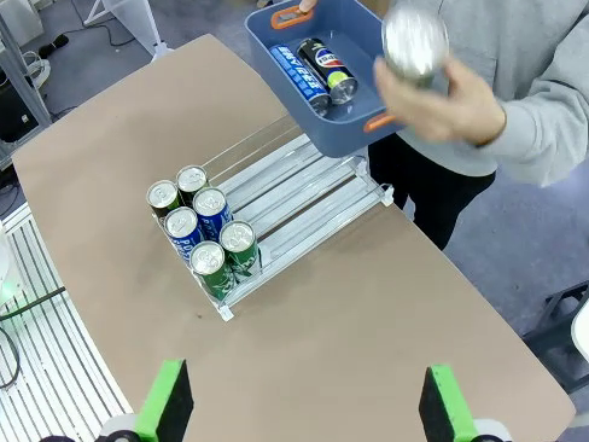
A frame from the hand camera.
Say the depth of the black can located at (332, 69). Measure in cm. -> 63.4cm
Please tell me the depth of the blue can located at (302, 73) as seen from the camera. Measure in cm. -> 64.0cm
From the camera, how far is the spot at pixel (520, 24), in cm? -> 52.7cm
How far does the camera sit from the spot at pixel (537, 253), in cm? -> 172.9cm
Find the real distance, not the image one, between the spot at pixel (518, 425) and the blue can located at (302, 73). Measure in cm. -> 67.7cm
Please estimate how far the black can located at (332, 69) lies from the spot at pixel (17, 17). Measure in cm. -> 276.3cm
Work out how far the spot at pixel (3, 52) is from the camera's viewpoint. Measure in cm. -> 143.3cm
